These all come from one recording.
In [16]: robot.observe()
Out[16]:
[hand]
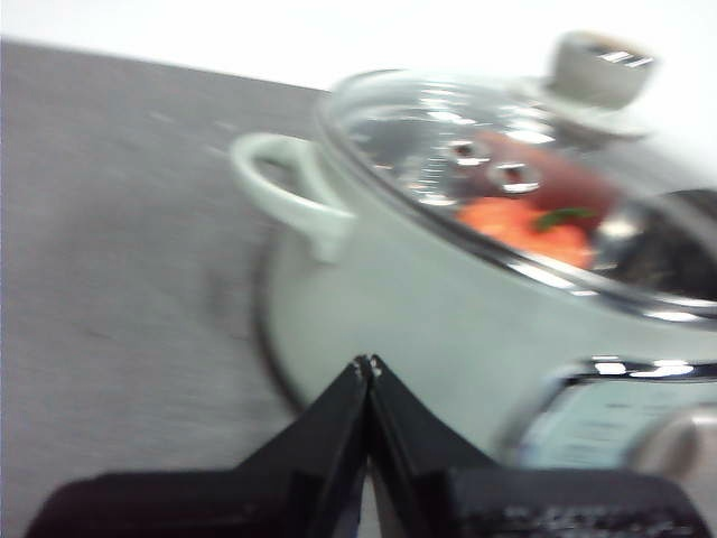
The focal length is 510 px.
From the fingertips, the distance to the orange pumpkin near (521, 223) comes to 17 cm.
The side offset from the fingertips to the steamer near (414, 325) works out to 2 cm to the right.
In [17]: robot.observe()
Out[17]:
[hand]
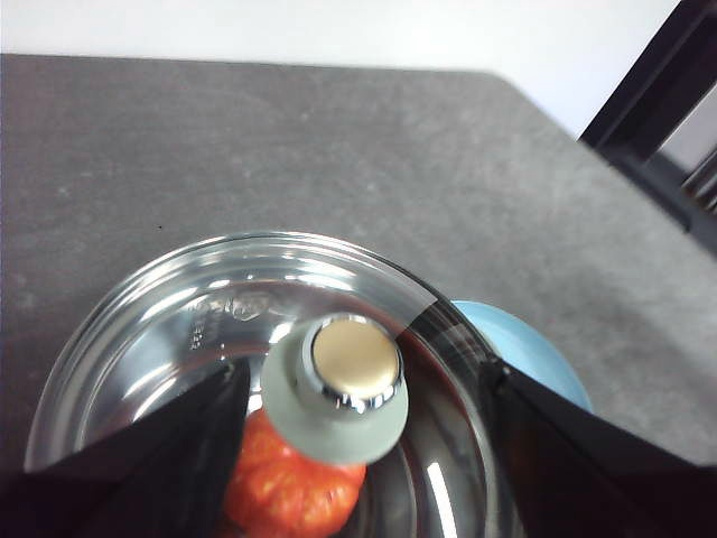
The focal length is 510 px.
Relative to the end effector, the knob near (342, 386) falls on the left.
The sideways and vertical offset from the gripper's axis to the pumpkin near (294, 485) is 4 cm to the left and 12 cm down.
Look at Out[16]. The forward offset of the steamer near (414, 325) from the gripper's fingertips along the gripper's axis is 5 cm.
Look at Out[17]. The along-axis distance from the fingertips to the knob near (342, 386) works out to 6 cm.
